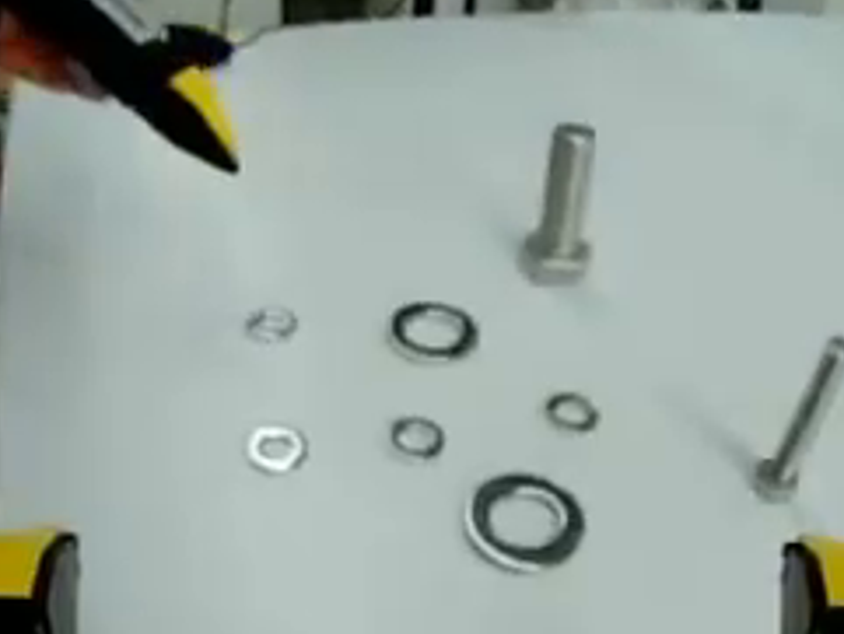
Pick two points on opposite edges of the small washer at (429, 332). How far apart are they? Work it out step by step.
True span ≈ 3.3 cm
Opposite edges: (390, 332), (478, 332)
Apparent span = 478 - 390 = 88 px
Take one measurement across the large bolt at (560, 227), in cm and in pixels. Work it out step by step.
True span ≈ 6.9 cm
Opposite edges: (549, 285), (581, 127)
Apparent span = √((581 - 549)² + (285 - 127)²) = 161 px
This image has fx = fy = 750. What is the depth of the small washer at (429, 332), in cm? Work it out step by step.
Depth = focal length · true span / apparent span = 750 · 3.3 / 88 = 28.1 cm
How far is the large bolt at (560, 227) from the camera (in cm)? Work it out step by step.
Depth = focal length · true span / apparent span = 750 · 6.9 / 161 = 32.1 cm
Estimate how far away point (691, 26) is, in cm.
78.5
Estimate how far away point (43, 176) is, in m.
0.378
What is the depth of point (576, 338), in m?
0.282
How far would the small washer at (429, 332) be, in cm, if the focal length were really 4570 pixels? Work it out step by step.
Depth = focal length · true span / apparent span = 4570 · 3.3 / 88 = 171.4 cm
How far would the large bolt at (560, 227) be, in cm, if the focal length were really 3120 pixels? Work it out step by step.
Depth = focal length · true span / apparent span = 3120 · 6.9 / 161 = 133.7 cm
